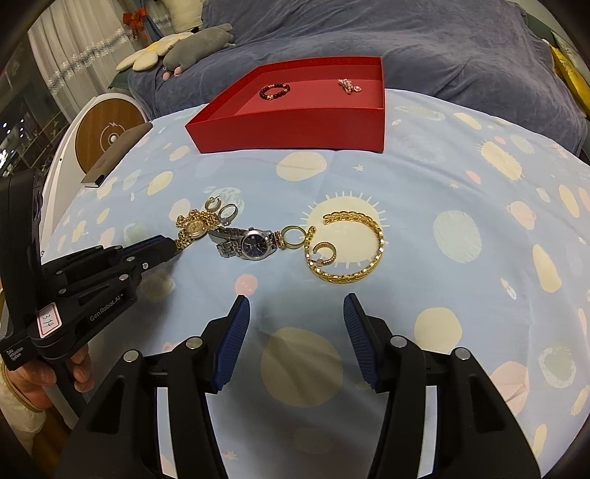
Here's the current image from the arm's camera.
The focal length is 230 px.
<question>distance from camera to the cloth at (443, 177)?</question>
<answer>about 17.5 cm</answer>
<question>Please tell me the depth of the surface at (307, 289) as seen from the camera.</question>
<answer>about 15.0 cm</answer>
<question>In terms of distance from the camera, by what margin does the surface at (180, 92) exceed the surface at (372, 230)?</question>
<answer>about 64.1 cm</answer>
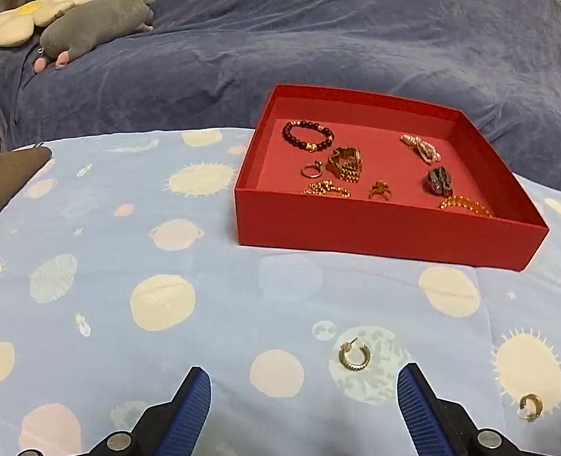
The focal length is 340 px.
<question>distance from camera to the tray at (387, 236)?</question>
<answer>about 23.0 cm</answer>
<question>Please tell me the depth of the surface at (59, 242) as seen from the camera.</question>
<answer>about 25.0 cm</answer>
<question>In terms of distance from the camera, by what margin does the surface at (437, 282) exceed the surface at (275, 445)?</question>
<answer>about 8.4 cm</answer>
